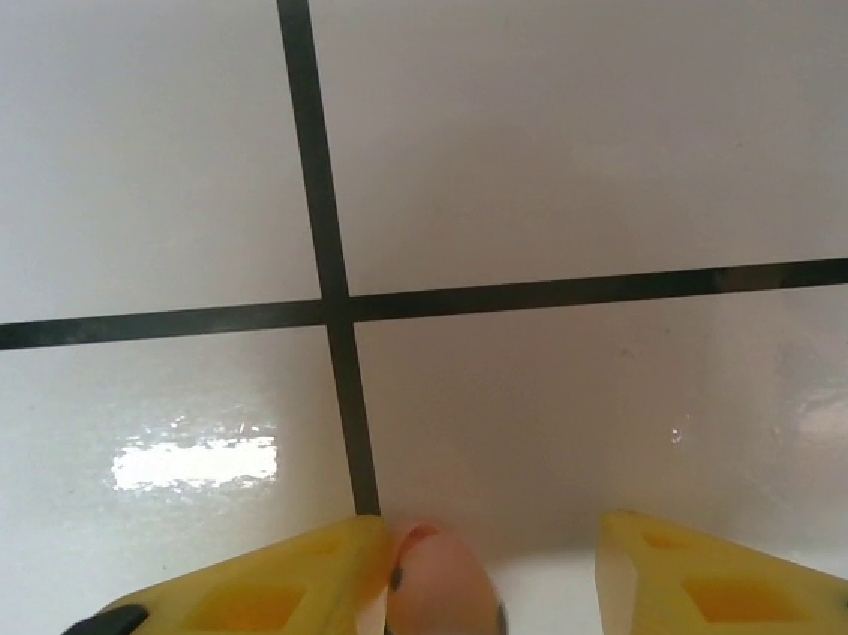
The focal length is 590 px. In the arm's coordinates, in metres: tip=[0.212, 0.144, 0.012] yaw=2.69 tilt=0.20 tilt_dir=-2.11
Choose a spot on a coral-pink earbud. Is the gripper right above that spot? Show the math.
Coral-pink earbud: at (442, 596)
Spot straight below the gripper: (491, 526)
Offset right in the image ~ -0.009 m
Offset up in the image ~ -0.007 m
Image right, in the arm's axes = (cos(yaw), sin(yaw)) = (cos(2.69), sin(2.69)) = (-0.900, 0.436)
Image up, in the arm's axes = (-sin(yaw), cos(yaw)) = (-0.436, -0.900)
Move = offset right * image right + offset up * image up = -0.009 * (-0.900, 0.436) + (-0.007) * (-0.436, -0.900) = (0.011, 0.002) m
Goal = tip + move = (0.212, 0.144) + (0.011, 0.002) = (0.223, 0.146) m
Distance to move = sqrt(0.011**2 + 0.002**2) = 0.011 m
Lined up (within 0.02 m)? 0.011 < 0.02, so yes
